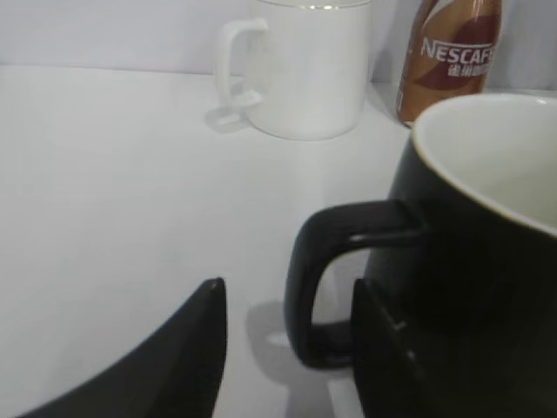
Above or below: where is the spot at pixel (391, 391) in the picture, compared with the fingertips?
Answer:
below
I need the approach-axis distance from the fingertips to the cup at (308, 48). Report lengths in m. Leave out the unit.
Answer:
0.177
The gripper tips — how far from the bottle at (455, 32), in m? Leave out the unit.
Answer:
0.231
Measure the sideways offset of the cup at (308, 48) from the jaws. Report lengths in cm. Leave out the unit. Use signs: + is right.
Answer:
1.5
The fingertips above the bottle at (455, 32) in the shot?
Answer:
no
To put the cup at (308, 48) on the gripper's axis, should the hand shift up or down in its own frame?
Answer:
up
